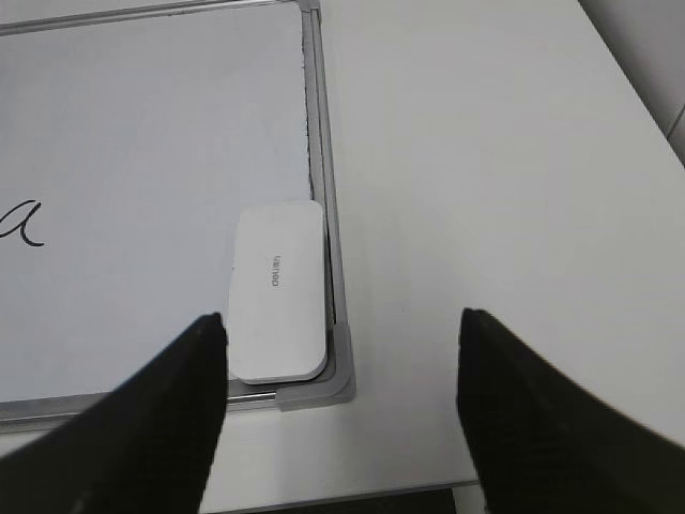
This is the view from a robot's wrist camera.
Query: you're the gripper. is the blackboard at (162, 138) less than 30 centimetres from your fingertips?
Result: no
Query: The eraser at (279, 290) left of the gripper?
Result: yes
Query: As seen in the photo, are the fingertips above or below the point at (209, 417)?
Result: above
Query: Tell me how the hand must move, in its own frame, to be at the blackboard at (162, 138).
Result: 15.0 centimetres left / 4.0 centimetres down / 36.3 centimetres forward
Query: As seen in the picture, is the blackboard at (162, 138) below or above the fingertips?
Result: above
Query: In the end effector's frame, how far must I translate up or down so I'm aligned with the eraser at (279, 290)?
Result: 9.2 centimetres down
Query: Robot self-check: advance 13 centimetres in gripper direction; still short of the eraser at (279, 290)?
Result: yes
